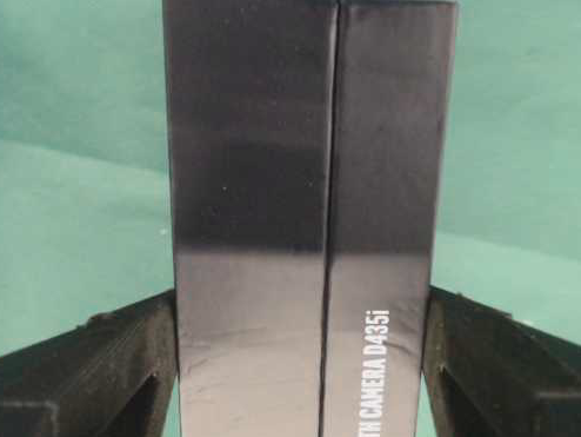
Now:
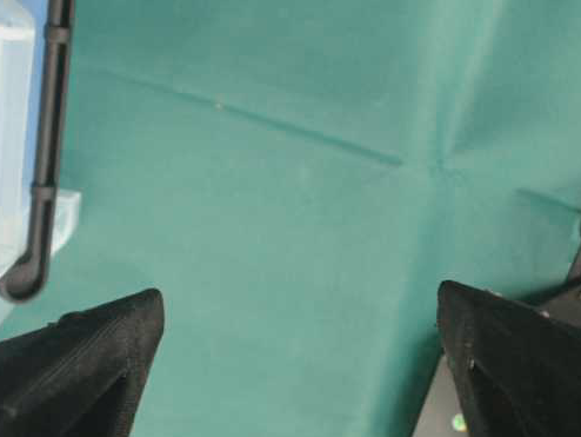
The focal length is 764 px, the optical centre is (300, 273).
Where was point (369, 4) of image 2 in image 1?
out of view
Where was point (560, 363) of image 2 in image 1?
on the gripper
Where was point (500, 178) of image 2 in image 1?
out of view
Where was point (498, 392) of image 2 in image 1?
on the gripper
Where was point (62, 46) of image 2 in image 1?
out of view
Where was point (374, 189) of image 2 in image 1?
out of view
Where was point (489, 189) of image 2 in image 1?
out of view
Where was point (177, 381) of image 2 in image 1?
out of view
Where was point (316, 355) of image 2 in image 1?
out of view
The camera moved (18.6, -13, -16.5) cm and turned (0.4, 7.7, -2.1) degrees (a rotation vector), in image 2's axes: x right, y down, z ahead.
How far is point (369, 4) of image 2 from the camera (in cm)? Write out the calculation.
Same point in image 1: out of view, so can't triangulate
Estimated depth ≈ 36.7 cm
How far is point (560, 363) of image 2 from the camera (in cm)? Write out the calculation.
Same point in image 1: it moves with the camera, so can't triangulate
Estimated depth ≈ 10.5 cm
